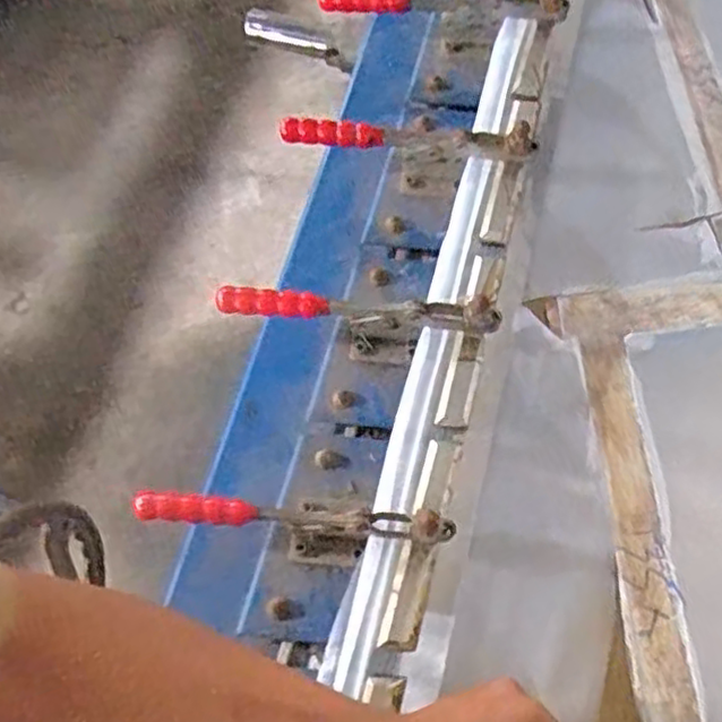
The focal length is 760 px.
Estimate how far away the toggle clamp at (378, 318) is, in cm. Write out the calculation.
Endpoints: (215, 306), (502, 316)
True span ≈ 21.9 cm
Apparent span = √((502 - 215)² + (316 - 306)²) = 287 px
Distance = focal length × true span / apparent span = 760 × 21.9 / 287 = 58.0 cm
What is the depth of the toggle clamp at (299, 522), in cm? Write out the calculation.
Endpoints: (133, 514), (452, 538)
True span ≈ 22.0 cm
Apparent span = √((452 - 133)² + (538 - 514)²) = 320 px
Distance = focal length × true span / apparent span = 760 × 22.0 / 320 = 52.2 cm
